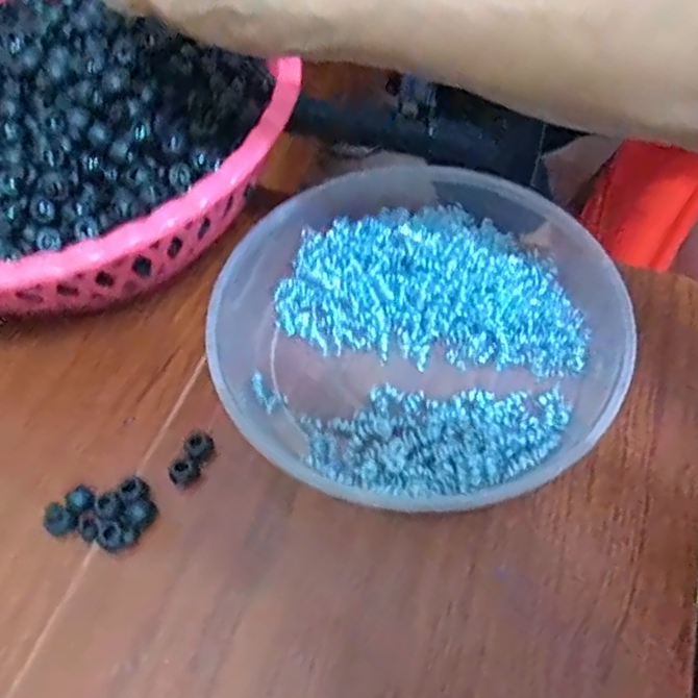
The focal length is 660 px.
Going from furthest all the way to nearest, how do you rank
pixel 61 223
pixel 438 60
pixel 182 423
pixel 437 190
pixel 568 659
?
pixel 437 190 → pixel 182 423 → pixel 61 223 → pixel 568 659 → pixel 438 60

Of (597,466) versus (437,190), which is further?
(437,190)

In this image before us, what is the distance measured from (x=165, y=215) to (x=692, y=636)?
0.322 meters

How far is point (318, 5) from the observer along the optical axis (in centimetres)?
25.6

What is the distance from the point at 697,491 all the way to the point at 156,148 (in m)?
0.337

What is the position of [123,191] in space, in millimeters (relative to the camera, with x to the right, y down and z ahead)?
(-122, -86, 356)

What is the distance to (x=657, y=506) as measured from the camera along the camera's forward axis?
0.332 meters

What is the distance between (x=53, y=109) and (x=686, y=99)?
308 millimetres

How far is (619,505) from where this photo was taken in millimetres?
335

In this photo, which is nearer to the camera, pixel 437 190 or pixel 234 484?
pixel 234 484

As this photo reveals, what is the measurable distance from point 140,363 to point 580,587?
27.6cm

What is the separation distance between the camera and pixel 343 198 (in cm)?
43.7

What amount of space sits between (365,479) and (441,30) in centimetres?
20.9

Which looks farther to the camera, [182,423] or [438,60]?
[182,423]

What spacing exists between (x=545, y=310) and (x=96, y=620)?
290mm

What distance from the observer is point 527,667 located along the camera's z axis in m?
0.299

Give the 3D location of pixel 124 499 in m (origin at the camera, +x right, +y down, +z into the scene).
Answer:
(-0.117, 0.078, 0.341)

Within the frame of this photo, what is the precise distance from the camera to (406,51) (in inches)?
10.34

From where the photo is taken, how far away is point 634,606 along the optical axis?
0.308 m

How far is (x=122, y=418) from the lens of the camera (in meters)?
0.386

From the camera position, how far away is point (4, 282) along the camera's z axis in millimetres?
307

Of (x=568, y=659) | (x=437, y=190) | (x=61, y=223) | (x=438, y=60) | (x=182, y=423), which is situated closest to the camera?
(x=438, y=60)

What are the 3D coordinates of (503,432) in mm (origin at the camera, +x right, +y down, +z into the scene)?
(81, 44, 343)
